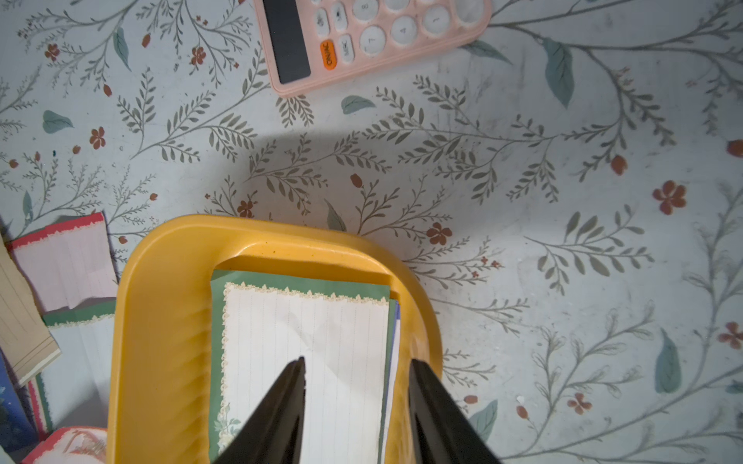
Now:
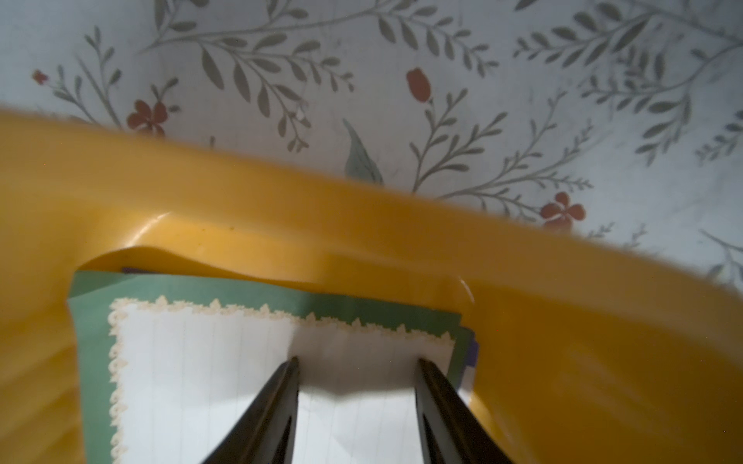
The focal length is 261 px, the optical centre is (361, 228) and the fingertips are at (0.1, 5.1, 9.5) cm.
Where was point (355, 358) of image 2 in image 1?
[334, 316]
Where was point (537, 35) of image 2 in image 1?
[407, 152]
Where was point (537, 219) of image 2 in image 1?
[425, 237]
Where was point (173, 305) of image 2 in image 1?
[247, 287]
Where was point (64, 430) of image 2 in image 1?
[205, 352]
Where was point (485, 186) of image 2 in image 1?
[394, 223]
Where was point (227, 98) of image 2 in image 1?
[276, 196]
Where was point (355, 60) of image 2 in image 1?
[327, 174]
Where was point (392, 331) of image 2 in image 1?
[353, 299]
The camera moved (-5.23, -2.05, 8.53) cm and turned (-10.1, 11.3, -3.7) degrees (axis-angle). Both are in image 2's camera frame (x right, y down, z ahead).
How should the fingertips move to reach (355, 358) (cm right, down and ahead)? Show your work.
Same point in image 1: (334, 316)
Lens distortion: small
Without the rotation = (334, 316) rotated by (10.1, -11.3, 3.7) degrees = (278, 266)
Shift in y = 266 - 358 = -92 px
Pixels from centre = 266 - 228 = 38 px
Depth = (focal length * move down - pixels from centre * move ahead) / shift = (261 * (-2.05) - 38 * 8.53) / (-92) = (-535.05 - 324.14) / (-92) = -859.19 / (-92) = 9.3 cm
Right of the camera: about -0.2 cm
Down from the camera: about 4.4 cm
Offset = (right, down, depth) - fingertips = (-0.2, 4.4, 9.3) - (0.1, 5.1, 9.5) = (-0.3, -0.7, -0.2) cm
Would the fingertips close on that exact spot? yes
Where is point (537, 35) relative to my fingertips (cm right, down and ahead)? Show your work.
Same point in image 1: (407, 152)
Lens distortion: small
Without the rotation = (407, 152) rotated by (10.1, -11.3, 3.7) degrees = (363, 102)
Shift in x = 363 - 537 = -174 px
Pixels from centre = 363 - 361 = 2 px
Depth = (focal length * move right - pixels from centre * move ahead) / shift = (261 * (-5.23) - 2 * 8.53) / (-174) = (-1365.03 - 17.06) / (-174) = -1382.09 / (-174) = 7.9 cm
Right of the camera: about 5.3 cm
Down from the camera: about -5.4 cm
Offset = (right, down, depth) - fingertips = (5.3, -5.4, 7.9) - (0.1, 5.1, 9.5) = (5.2, -10.5, -1.6) cm
Would the fingertips close on that exact spot? no
